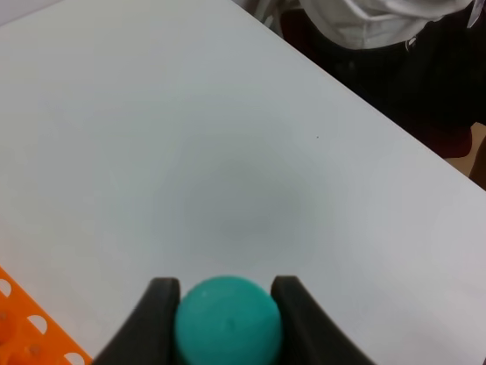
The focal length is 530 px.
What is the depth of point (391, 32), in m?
0.73
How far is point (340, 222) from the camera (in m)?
0.49
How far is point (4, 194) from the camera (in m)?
0.42
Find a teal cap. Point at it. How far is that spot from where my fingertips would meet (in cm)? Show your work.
Where the fingertips would meet: at (225, 314), depth: about 12.4 cm
Teal cap: at (228, 322), depth: about 9.5 cm
Ahead = object depth - fingertip depth = 9.5 - 12.4 = -2.9 cm
Right of the fingertips: about 0.0 cm
Down from the fingertips: about -0.6 cm
Total distance = sqrt(ahead^2 + right^2 + down^2) = sqrt((-2.9)^2 + 0.0^2 + (-0.6)^2) = 3.0 cm
